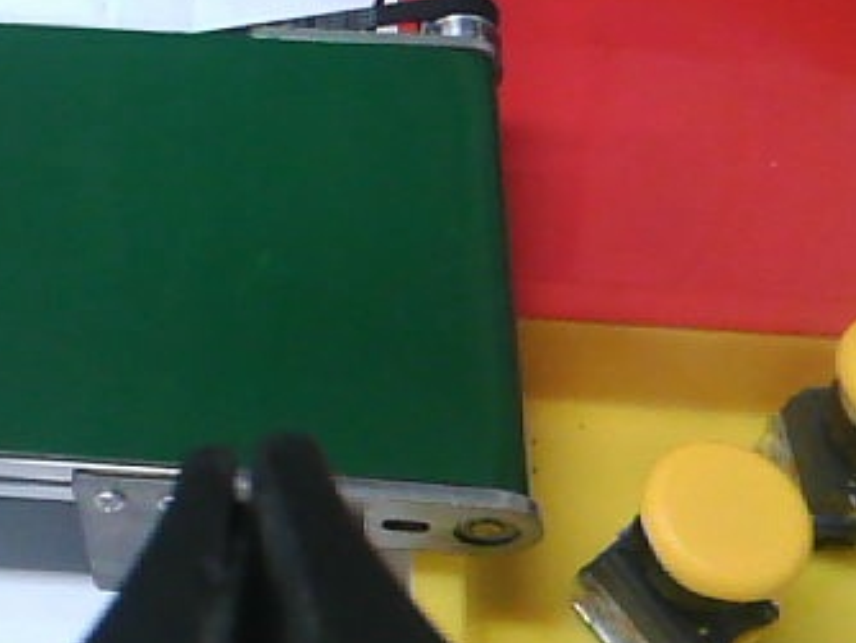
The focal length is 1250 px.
Camera depth of the red tray at 785,24 relative to the yellow button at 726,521: farther.
Sliding the yellow button over to the red tray at 785,24 would move it in the image in this vertical direction: up.
